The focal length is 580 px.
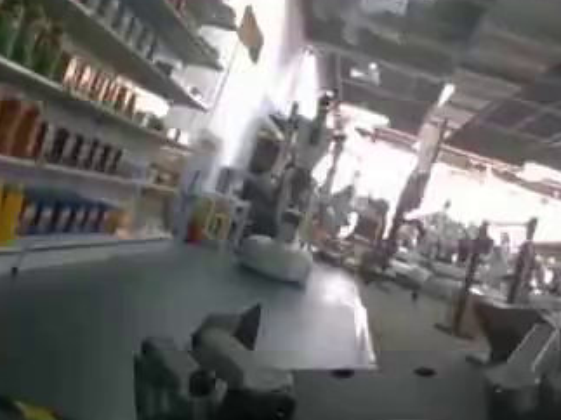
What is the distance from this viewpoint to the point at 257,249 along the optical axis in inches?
199.52

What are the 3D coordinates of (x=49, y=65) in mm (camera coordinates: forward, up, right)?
(2429, 593, -932)

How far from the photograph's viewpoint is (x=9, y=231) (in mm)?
2516

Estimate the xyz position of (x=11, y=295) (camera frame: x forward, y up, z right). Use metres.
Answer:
(2.224, -0.308, -0.968)

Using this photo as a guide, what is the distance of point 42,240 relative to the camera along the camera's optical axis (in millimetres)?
2938

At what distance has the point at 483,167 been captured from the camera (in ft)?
25.597

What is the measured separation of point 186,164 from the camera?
198.77 inches

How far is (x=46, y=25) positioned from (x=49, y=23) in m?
0.018

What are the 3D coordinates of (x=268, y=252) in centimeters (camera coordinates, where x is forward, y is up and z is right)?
(501.1, -35.9, -8.9)

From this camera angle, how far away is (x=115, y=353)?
1.846 meters

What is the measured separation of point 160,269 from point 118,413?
242.1 cm

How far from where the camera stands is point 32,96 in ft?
8.251

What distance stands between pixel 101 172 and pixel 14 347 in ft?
6.150

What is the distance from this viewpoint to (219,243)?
5864 mm

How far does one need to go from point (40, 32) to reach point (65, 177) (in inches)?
36.44

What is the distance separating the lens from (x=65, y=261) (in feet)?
10.376
